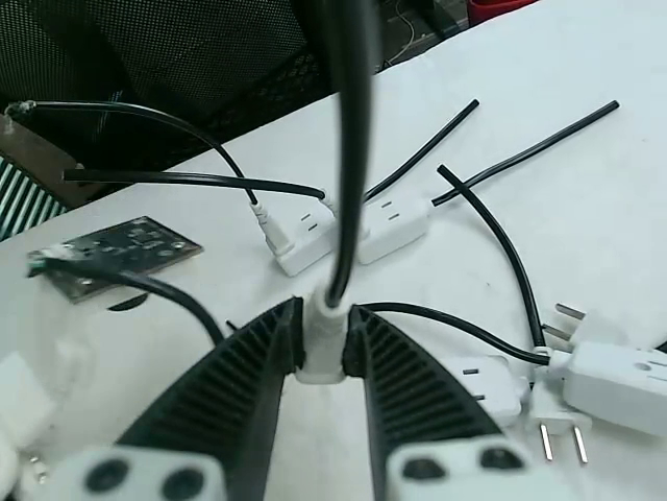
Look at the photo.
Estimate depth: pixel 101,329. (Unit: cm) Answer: 35.2 centimetres.
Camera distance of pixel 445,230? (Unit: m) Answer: 0.285 metres.
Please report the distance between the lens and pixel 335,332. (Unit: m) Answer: 0.123 metres.
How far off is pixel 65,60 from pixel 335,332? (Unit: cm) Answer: 60.2 centimetres.
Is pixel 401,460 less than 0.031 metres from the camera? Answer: Nope.
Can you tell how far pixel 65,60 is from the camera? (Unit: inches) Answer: 22.5 inches.
